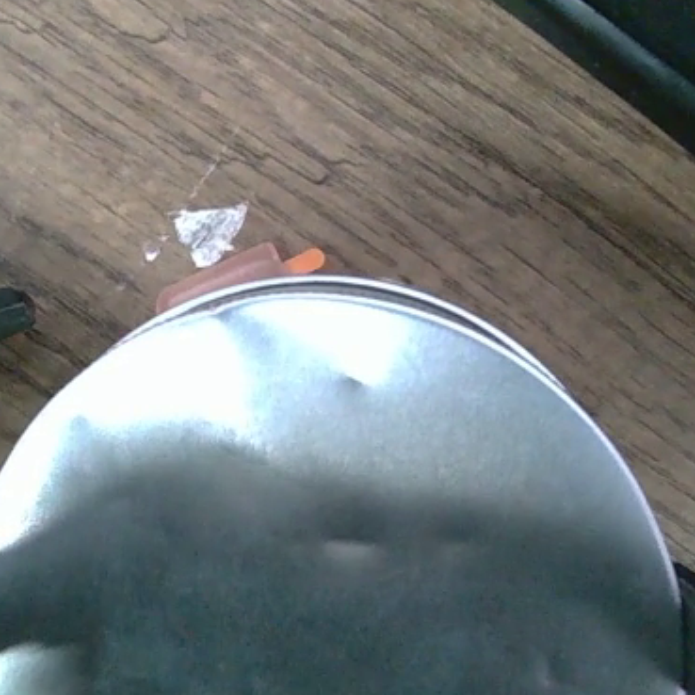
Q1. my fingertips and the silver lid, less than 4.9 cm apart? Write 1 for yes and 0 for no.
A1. 1

